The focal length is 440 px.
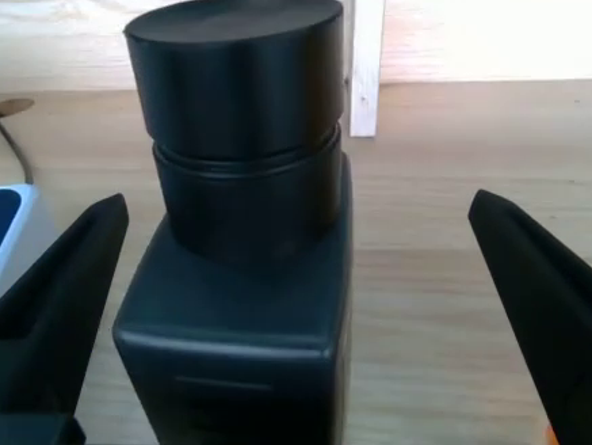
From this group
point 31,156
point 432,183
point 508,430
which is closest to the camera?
point 508,430

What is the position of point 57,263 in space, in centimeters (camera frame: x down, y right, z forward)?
(0.9, -4.9, 8.8)

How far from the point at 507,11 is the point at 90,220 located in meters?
0.34

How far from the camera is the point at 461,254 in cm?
21.3

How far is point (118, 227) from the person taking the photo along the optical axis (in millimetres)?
110

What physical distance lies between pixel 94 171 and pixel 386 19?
0.25m

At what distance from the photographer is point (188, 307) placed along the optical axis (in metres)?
0.06

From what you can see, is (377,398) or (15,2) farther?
(15,2)

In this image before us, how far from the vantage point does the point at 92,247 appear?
0.10 m

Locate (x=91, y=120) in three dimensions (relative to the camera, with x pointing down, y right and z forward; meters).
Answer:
(-0.088, -0.178, 0.373)

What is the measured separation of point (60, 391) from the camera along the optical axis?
77mm

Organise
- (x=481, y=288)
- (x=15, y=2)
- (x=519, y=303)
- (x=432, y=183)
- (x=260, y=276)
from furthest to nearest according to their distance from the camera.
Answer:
(x=15, y=2) > (x=432, y=183) > (x=481, y=288) > (x=519, y=303) > (x=260, y=276)

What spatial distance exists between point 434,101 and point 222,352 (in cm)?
32.2

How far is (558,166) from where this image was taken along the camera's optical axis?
0.26m

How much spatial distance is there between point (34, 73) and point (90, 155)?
179mm

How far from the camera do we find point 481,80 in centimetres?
36.3

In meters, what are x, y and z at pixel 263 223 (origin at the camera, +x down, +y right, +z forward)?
(0.000, -0.005, 0.068)

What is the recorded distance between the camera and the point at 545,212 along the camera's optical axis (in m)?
0.23

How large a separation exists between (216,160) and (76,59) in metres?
0.43

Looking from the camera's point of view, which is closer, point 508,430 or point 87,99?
point 508,430

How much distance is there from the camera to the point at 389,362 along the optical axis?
170 millimetres

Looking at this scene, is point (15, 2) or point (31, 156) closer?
point (31, 156)

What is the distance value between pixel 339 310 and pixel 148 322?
0.03 meters
